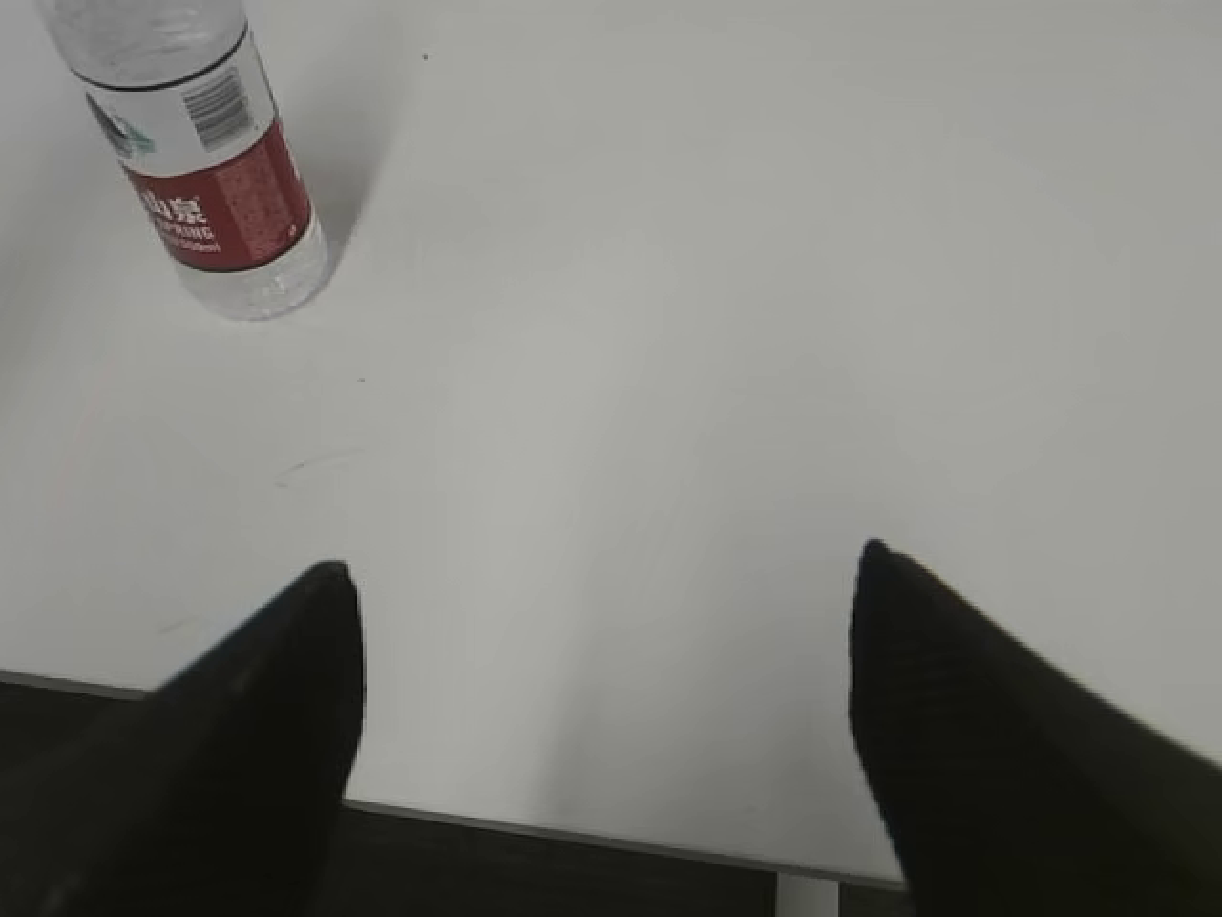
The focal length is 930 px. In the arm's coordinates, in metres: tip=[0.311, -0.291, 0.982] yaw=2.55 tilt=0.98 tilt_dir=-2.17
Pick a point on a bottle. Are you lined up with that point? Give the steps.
Bottle: at (172, 75)
Going straight down, the gripper lands at: (588, 861)
Gap right in the picture ~ -0.138 m
Gap up in the picture ~ 0.225 m
Picture right, in the arm's axes = (cos(yaw), sin(yaw)) = (cos(2.55), sin(2.55)) = (-0.830, 0.558)
Picture up, in the arm's axes = (-sin(yaw), cos(yaw)) = (-0.558, -0.830)
Move = gap right * picture right + gap up * picture up = -0.138 * (-0.830, 0.558) + 0.225 * (-0.558, -0.830) = (-0.011, -0.264) m
New position = tip + move = (0.311, -0.291) + (-0.011, -0.264) = (0.300, -0.555) m
Length of the move = sqrt((-0.011)**2 + (-0.264)**2) = 0.264 m
Lined up (within 0.02 m)? 0.264 >= 0.02, so no
